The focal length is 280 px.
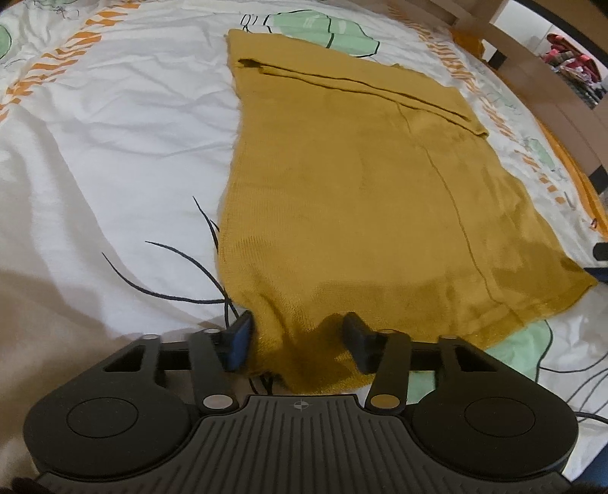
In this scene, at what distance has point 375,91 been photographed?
1.017 feet

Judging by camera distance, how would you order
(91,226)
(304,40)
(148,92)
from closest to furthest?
(91,226) < (148,92) < (304,40)

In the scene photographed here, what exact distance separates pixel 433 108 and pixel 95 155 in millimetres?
415

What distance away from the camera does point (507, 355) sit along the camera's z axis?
0.562 feet

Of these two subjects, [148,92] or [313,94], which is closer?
[148,92]

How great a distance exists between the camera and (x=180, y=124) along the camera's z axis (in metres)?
0.191

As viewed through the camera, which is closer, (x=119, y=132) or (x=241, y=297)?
(x=241, y=297)

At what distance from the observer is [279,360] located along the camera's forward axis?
0.440 feet

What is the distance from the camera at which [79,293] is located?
11.5 centimetres

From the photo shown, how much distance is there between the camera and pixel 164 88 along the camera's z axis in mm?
214

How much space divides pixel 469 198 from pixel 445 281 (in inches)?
4.64

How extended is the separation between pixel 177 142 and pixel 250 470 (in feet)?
0.658

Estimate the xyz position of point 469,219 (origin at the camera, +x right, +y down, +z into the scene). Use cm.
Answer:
(16.1, -3.3, 23.4)

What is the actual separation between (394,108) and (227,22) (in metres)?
0.311

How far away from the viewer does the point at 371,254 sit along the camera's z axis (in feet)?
0.591

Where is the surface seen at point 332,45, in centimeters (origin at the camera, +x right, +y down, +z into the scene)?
(5.6, -36.5, 39.5)

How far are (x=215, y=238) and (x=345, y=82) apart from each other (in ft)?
0.885

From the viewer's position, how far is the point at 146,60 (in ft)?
0.755

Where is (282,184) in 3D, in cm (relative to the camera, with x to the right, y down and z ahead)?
(-1.2, -4.7, 18.6)

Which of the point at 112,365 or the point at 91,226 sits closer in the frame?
the point at 112,365

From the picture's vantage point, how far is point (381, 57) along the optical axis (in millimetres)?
422

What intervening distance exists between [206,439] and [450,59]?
953mm

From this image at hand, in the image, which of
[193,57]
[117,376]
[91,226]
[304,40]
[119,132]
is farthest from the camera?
[304,40]
